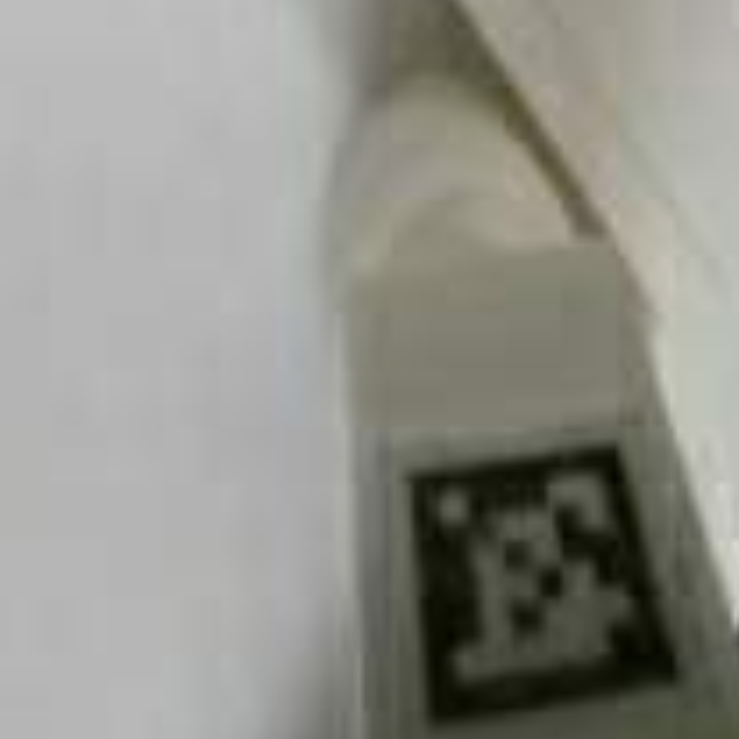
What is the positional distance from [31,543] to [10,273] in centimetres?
2.2

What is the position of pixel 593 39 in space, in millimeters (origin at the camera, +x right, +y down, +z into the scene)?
(27, -23, 135)

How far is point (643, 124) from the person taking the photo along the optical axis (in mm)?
138

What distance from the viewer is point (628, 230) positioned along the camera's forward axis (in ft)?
0.460

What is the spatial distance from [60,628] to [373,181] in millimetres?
58

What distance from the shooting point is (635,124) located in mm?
138

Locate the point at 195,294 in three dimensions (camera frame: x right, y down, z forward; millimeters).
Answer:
(-24, -6, 160)

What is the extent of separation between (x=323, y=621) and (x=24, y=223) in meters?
0.052

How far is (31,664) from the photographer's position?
166 millimetres

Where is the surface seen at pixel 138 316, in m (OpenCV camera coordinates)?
(-0.031, -0.004, 0.159)

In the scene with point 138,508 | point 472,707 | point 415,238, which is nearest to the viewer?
point 472,707

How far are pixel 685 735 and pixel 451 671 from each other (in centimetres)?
1.8

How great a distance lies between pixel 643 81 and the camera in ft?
0.450

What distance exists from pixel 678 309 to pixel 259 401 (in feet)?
0.196

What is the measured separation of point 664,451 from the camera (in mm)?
97

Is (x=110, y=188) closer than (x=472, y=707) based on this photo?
No

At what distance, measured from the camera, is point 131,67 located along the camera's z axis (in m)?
0.153

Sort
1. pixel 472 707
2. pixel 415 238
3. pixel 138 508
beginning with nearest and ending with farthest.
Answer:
pixel 472 707 → pixel 415 238 → pixel 138 508

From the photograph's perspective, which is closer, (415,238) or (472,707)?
(472,707)

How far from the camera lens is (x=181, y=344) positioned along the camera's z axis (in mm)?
161

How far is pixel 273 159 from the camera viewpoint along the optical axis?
0.517ft

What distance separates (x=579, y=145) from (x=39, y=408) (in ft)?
0.250
